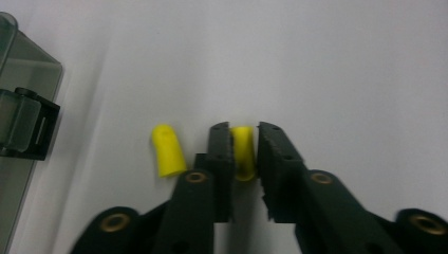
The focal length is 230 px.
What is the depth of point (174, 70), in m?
0.126
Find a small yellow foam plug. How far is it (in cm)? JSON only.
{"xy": [171, 164], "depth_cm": 10.2}
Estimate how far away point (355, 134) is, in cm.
11.9
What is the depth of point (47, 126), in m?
0.105
